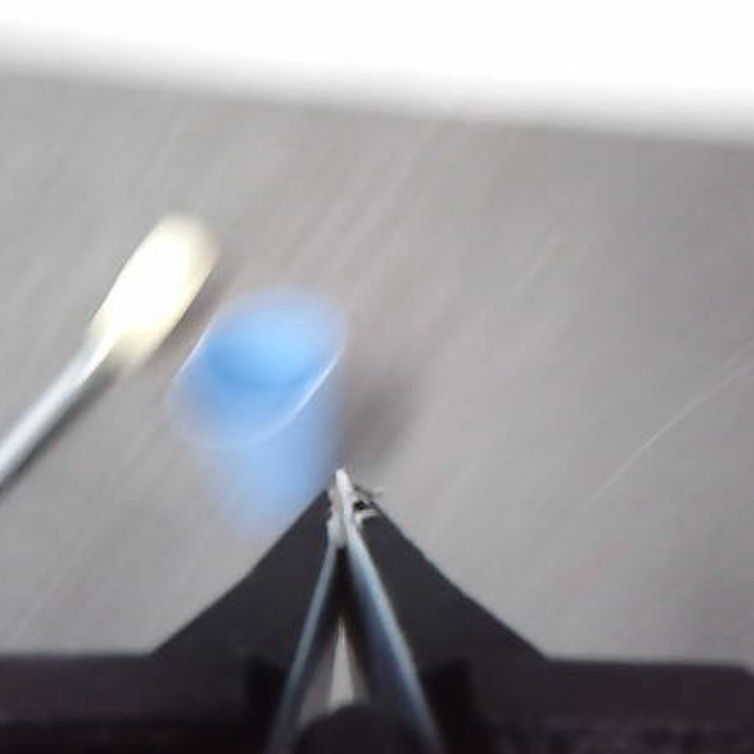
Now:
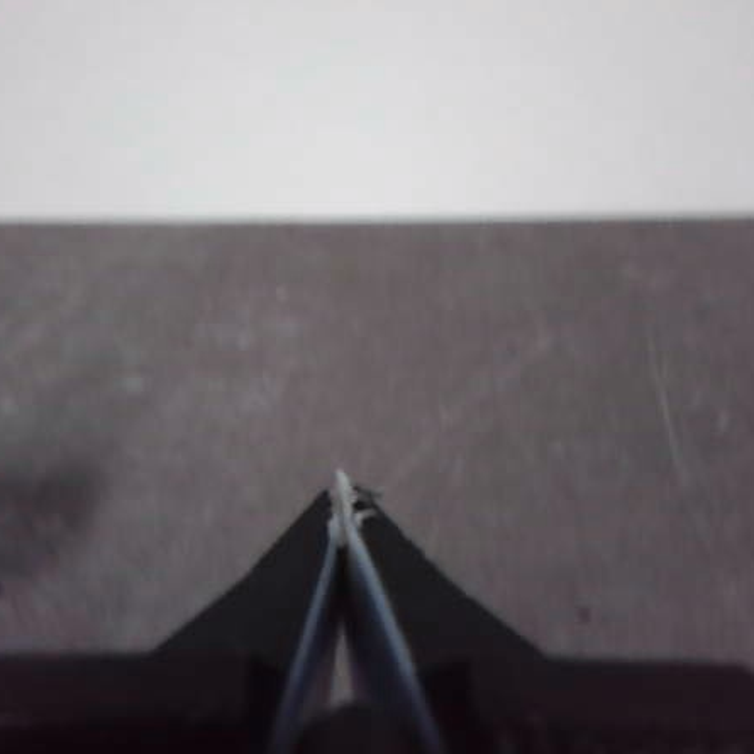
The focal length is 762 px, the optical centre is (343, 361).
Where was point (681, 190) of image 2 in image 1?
out of view
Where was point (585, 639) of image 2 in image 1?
[740, 651]
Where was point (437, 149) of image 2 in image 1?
[731, 96]
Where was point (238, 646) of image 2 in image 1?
on the gripper
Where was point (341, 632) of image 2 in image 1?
on the gripper
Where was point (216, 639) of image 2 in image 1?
on the gripper
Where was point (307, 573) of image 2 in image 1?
on the gripper
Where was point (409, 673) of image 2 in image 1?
on the gripper
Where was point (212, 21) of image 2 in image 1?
out of view
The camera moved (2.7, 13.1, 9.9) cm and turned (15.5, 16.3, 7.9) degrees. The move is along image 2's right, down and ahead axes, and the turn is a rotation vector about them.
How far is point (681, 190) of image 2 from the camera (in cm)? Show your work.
Match in image 1: out of view, so can't triangulate
Depth: about 72.6 cm
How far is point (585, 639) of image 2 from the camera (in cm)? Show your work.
Match in image 1: (740, 651)
Lens distortion: small
Corrected for the turn = (740, 651) rotated by (-15.5, -16.3, -7.9) degrees = (577, 822)
Disparity in y = 822 - 639 = 183 px
Pixels from centre = 822 - 361 = 461 px
Depth = (focal length * move down - pixels from centre * move ahead) / disparity = (762 * 13.1 - 461 * 9.9) / 183 = (9982.2 - 4563.9) / 183 = 5418.3 / 183 = 29.6 cm
